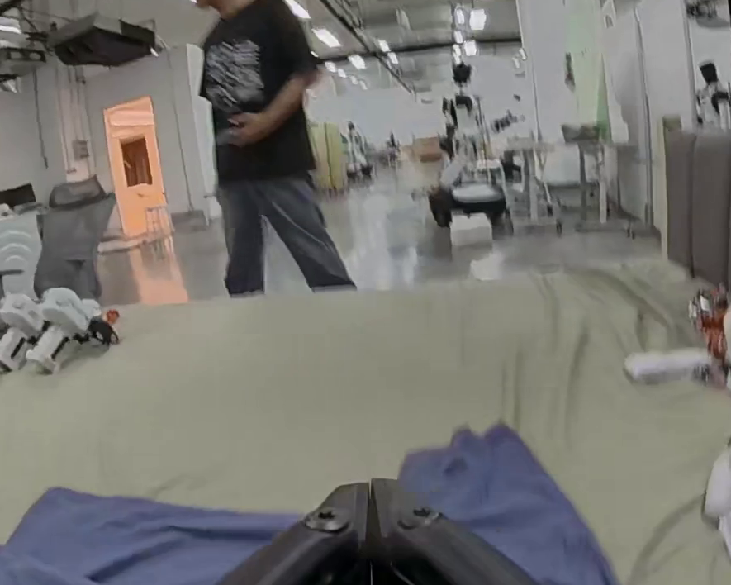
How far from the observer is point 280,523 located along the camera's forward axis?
1.481ft

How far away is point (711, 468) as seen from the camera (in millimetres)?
403

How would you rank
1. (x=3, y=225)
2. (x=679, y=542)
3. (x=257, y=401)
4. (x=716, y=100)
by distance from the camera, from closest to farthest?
(x=679, y=542)
(x=257, y=401)
(x=3, y=225)
(x=716, y=100)

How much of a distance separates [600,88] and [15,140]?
26.339 feet

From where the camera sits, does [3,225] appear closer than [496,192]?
Yes

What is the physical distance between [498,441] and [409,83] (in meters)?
7.850

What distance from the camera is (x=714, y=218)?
79.6cm

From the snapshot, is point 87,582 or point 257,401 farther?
point 257,401

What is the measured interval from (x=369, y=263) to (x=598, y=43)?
262.0 centimetres

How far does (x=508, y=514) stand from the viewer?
0.417 m

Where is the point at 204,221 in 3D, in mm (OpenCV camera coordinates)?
(-2469, -1071, 6884)

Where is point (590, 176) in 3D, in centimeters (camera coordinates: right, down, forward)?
(233.7, -120.4, 443.6)

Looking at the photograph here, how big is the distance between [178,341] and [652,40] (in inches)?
129.79

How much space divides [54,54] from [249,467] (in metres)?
8.268

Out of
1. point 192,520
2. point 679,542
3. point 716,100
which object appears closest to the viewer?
point 679,542

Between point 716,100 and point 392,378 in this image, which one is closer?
point 392,378

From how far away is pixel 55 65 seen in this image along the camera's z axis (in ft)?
19.537

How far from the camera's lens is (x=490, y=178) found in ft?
14.687

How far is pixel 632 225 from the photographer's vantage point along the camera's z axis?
3259 mm

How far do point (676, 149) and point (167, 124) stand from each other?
731.2 centimetres

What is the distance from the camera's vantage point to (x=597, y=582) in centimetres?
31.5

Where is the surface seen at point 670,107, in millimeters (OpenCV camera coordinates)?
(1928, -1165, 2418)

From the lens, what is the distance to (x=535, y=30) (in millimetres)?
5037
